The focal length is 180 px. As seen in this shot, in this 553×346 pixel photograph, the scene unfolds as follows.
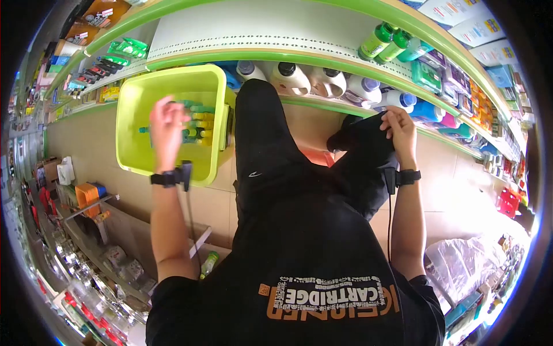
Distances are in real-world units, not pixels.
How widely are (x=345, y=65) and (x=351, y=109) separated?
402mm

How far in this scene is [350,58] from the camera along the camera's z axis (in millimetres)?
382

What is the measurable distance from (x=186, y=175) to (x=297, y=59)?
0.414m

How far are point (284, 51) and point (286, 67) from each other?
0.412 ft

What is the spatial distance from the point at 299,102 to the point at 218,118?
50.7cm

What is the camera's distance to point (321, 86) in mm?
642

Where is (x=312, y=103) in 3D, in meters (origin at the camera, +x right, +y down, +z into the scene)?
(0.208, -0.320, 0.803)

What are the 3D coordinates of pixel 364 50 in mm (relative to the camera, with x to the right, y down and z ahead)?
(243, -306, 332)

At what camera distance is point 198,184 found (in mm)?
507

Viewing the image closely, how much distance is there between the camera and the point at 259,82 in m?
0.463

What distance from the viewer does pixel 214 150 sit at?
18.96 inches

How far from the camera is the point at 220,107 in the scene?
45.4 cm

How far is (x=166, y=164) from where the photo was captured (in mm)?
331

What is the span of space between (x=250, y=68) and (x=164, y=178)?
490 millimetres

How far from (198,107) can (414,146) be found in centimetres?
68.8

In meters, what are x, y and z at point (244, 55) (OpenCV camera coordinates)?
(-0.074, -0.320, 0.422)

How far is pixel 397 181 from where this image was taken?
36.5cm

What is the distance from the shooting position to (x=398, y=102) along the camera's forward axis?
54.8 centimetres
